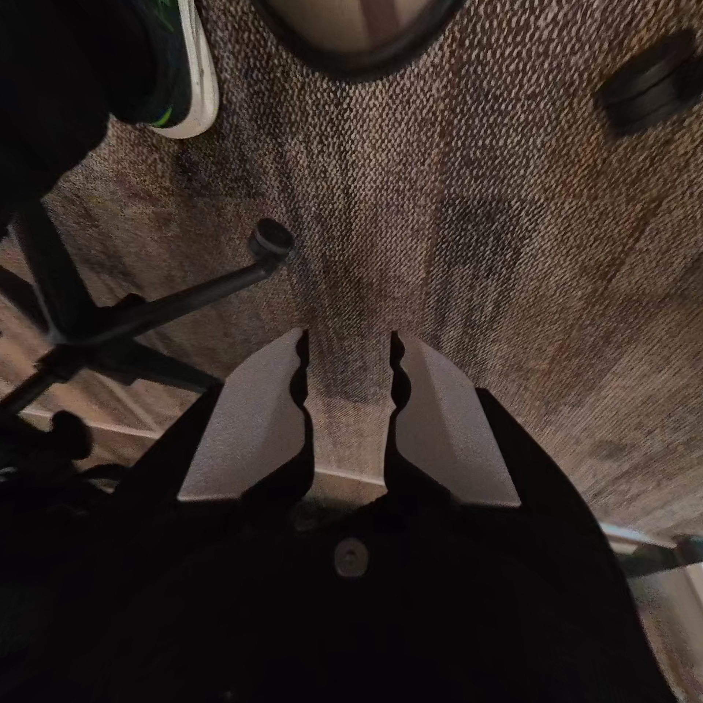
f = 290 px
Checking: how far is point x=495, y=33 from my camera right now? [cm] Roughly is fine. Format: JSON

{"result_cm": 28}

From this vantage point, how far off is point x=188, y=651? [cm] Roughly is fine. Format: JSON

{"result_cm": 4}

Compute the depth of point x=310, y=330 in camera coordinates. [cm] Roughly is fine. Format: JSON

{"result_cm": 62}

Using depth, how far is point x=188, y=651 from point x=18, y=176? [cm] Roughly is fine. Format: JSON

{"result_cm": 34}

